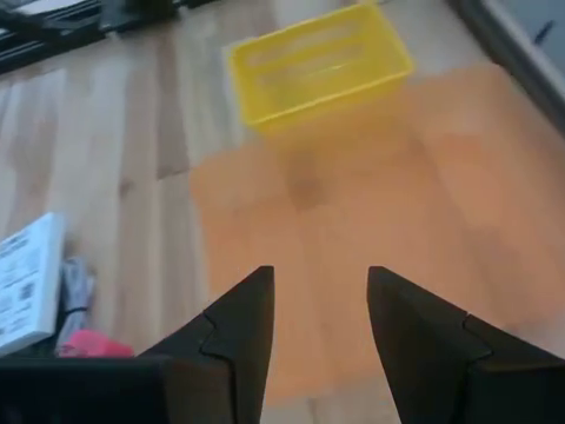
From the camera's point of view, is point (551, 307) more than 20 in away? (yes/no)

No.

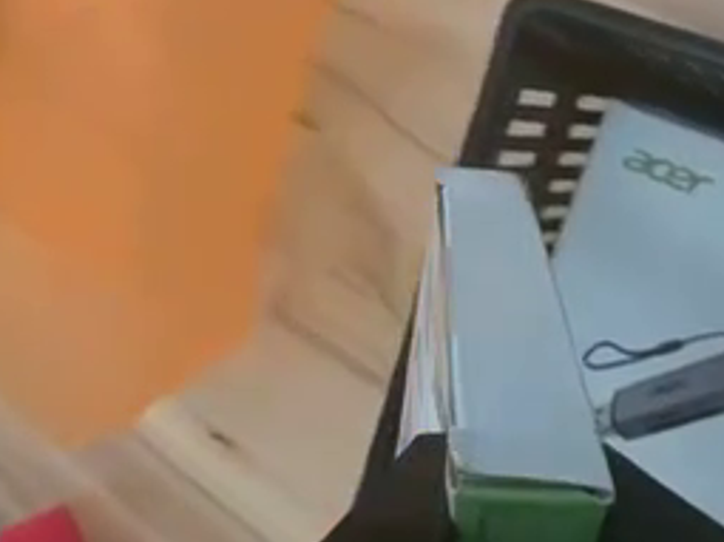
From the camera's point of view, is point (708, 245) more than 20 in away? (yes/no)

No.

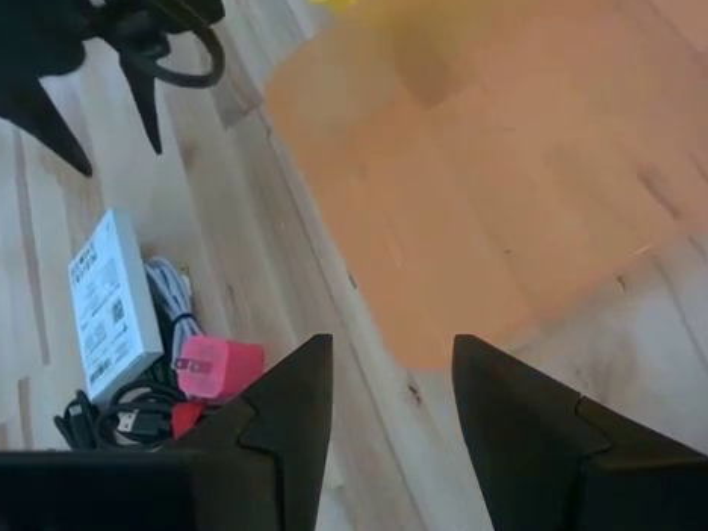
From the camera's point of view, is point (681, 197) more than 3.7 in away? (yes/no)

Yes.

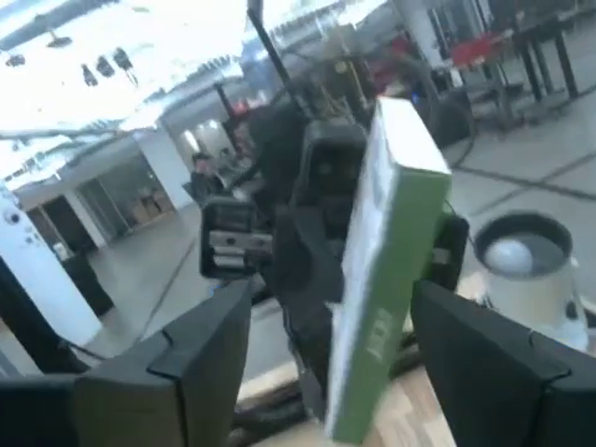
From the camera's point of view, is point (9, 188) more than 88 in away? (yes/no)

Yes.

